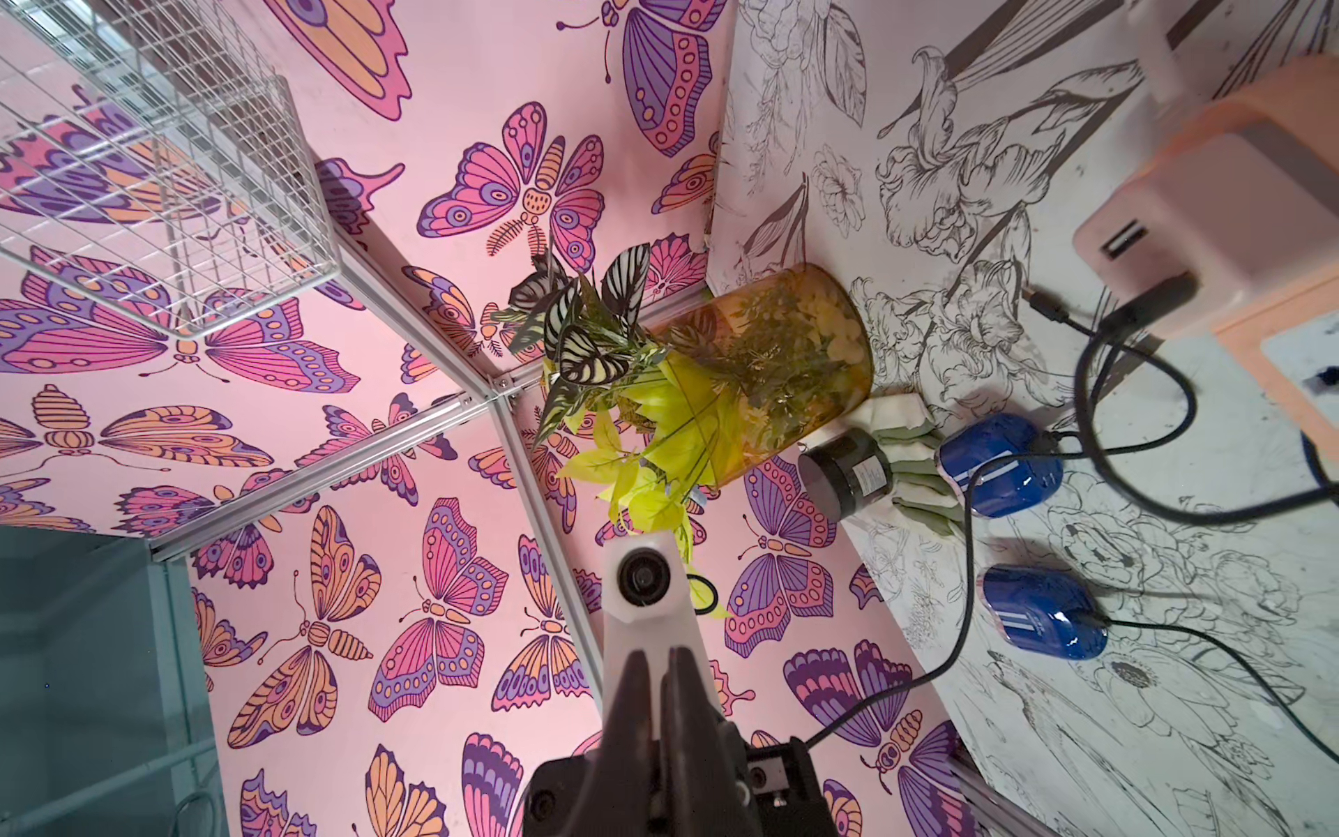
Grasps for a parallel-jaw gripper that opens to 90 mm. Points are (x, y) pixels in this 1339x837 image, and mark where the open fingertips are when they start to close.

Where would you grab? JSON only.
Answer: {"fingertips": [[1035, 548], [1104, 663]]}

